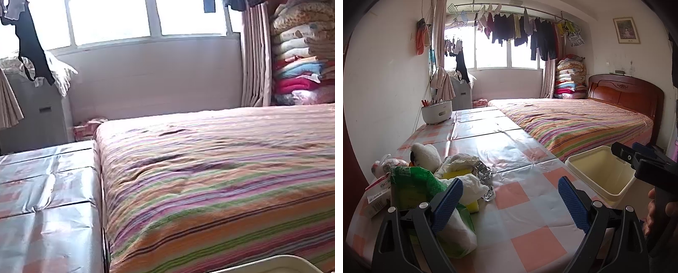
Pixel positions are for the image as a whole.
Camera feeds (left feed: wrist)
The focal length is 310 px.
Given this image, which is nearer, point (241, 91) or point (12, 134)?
point (12, 134)

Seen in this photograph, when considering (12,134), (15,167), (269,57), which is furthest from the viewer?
(269,57)

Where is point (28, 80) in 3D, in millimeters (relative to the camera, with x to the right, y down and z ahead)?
(-960, -434, 2051)

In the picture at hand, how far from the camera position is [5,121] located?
1.786 meters

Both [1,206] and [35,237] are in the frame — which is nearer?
[35,237]

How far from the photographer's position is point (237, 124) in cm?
115.9

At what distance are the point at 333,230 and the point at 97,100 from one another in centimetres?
261.1

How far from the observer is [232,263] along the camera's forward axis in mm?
384

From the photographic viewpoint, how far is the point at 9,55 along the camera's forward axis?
1985 millimetres

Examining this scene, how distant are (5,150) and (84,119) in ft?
2.833

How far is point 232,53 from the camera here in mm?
3080

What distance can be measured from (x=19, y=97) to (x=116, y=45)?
1107 millimetres

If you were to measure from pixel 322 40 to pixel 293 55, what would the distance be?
1.034ft

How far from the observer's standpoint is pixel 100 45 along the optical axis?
2.794 meters

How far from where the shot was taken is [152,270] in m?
0.348

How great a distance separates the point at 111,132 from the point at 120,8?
1.936 metres

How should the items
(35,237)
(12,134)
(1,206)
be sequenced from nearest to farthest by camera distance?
(35,237) → (1,206) → (12,134)

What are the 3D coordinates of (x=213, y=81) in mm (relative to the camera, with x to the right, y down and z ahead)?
(460, -552, 3067)

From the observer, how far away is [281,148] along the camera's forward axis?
2.444ft

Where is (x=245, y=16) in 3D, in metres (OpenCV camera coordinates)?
(0.801, -1.208, 2.891)

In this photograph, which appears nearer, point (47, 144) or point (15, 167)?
point (15, 167)

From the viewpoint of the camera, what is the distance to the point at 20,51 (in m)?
1.906

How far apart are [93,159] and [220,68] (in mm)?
2478
